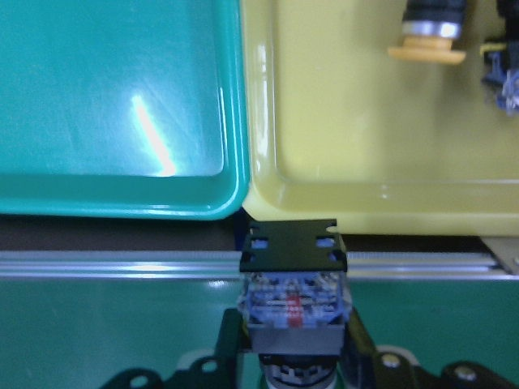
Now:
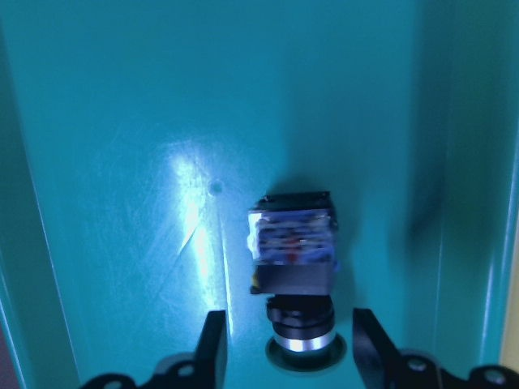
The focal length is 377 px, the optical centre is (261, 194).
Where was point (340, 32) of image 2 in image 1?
out of view
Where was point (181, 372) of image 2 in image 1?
on the gripper
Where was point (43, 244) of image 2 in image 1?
out of view
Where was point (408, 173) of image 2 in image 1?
out of view
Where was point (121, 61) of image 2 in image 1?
out of view
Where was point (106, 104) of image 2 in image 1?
out of view
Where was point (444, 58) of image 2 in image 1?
out of view
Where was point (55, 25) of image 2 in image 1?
out of view
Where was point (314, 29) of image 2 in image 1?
out of view
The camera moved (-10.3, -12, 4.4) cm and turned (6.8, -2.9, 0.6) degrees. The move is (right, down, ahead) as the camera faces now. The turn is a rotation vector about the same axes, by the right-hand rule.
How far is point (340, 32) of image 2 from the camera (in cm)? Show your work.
In image 1: out of view, so can't triangulate
Estimated depth ~ 16.2 cm
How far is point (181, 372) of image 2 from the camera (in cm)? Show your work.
In image 1: it moves with the camera, so can't triangulate
Estimated depth ~ 11.1 cm
